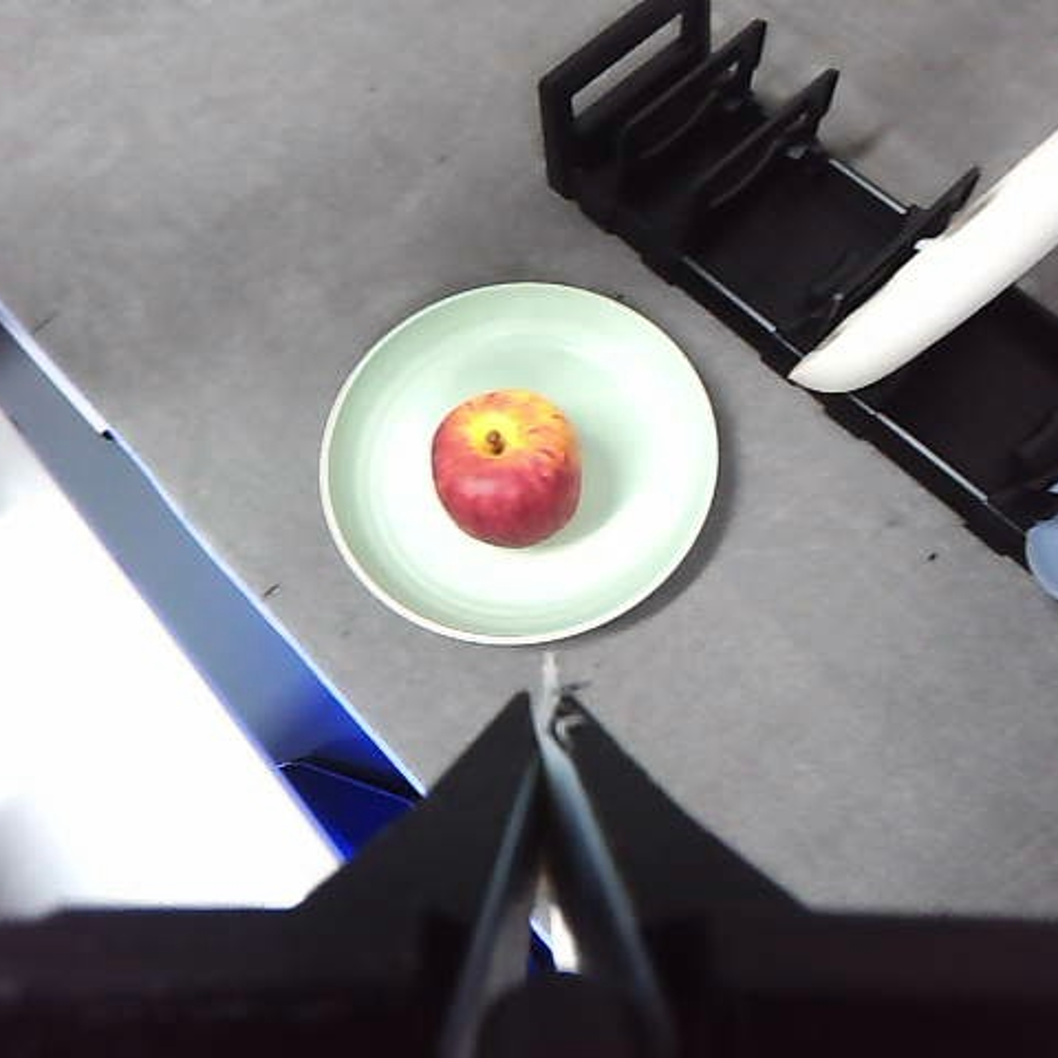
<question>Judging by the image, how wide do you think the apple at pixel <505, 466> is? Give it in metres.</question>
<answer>0.069 metres</answer>
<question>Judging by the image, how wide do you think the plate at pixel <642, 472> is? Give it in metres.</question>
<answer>0.200 metres</answer>
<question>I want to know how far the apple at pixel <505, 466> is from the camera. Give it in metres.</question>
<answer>0.448 metres</answer>
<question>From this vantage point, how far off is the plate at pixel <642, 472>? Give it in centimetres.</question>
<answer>50.9 centimetres</answer>
